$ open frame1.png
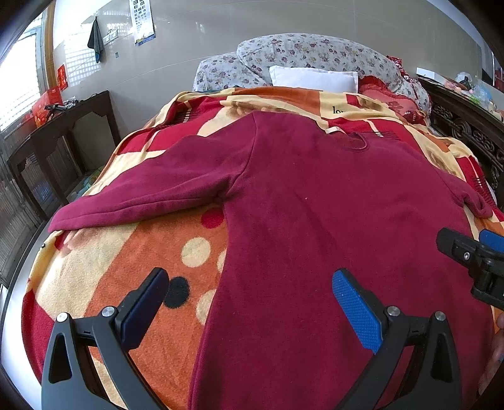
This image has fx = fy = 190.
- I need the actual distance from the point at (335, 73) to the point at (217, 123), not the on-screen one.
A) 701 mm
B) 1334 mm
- A) 701 mm
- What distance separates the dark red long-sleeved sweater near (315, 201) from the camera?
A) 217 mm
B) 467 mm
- A) 217 mm
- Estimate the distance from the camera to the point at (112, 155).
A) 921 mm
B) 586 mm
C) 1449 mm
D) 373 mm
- D) 373 mm
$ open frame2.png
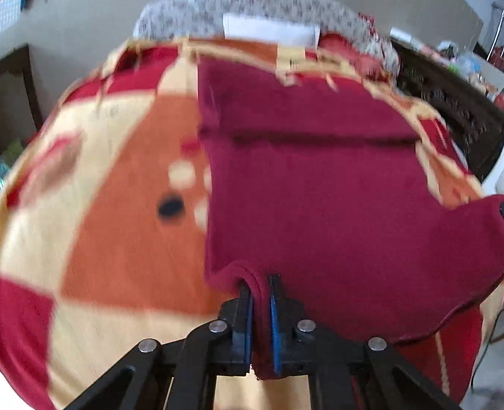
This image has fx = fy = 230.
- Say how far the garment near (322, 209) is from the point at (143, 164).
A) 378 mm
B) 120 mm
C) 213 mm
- C) 213 mm
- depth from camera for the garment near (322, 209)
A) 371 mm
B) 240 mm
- B) 240 mm
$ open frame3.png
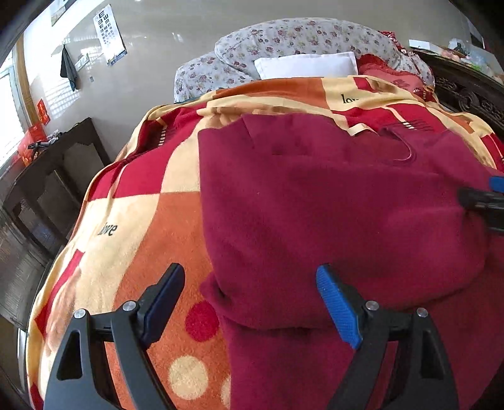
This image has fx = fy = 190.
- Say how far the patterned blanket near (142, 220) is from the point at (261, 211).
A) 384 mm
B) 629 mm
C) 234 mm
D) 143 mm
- D) 143 mm
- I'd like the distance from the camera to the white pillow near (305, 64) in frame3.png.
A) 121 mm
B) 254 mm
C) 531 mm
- C) 531 mm
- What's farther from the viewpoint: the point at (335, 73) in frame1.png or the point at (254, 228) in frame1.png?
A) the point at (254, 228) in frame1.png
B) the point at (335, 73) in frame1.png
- B) the point at (335, 73) in frame1.png
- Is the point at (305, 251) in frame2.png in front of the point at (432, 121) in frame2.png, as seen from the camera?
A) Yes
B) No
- A) Yes
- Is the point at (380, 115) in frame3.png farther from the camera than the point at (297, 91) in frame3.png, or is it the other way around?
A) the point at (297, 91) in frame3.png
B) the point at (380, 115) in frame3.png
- A) the point at (297, 91) in frame3.png
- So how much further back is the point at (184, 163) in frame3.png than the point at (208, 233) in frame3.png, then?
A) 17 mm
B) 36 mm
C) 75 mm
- C) 75 mm
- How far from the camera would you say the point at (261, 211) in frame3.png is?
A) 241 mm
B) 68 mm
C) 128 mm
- C) 128 mm
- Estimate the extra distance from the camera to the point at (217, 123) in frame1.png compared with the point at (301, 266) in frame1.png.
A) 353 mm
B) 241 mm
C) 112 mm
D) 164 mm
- D) 164 mm
